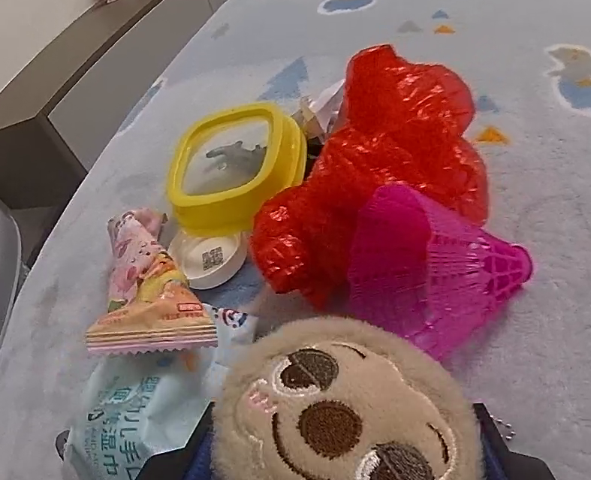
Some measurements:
Work out whether the spot at <170, 220> or the spot at <280, 34> is the more distant one.

spot at <280, 34>

I need to know which is nearer the camera, the spot at <54, 197> or the spot at <553, 352>.

spot at <553, 352>

If you stretched a string from the spot at <312, 345> straight to the spot at <170, 220>, how long would it be in mm? Number only.

170

